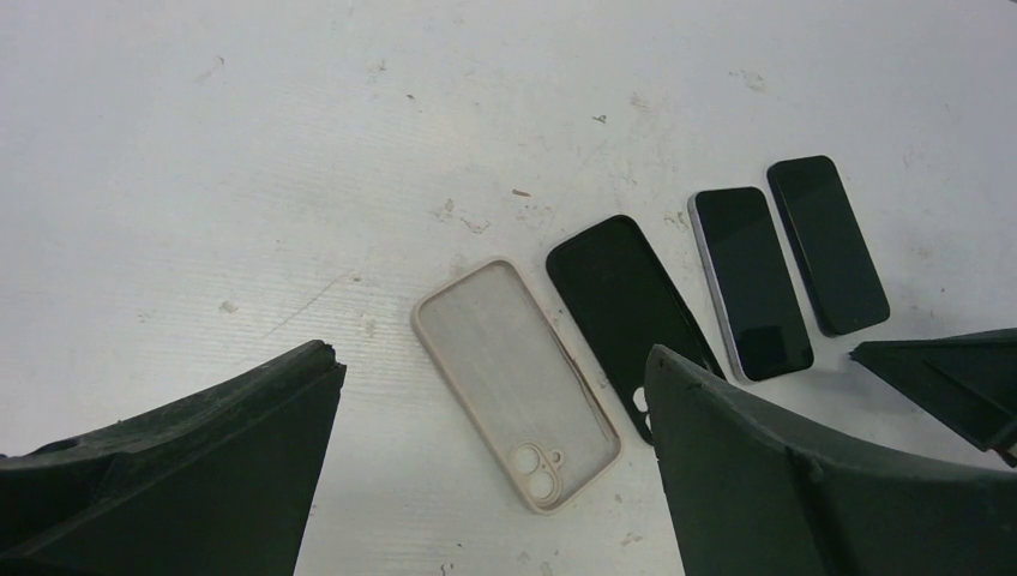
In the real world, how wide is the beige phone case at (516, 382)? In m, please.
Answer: roughly 0.078m
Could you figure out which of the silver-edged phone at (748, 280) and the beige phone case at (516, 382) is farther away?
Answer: Looks like the silver-edged phone.
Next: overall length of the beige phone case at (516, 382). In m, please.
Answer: 0.152m or so.
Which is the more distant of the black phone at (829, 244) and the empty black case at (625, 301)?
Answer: The black phone is further.
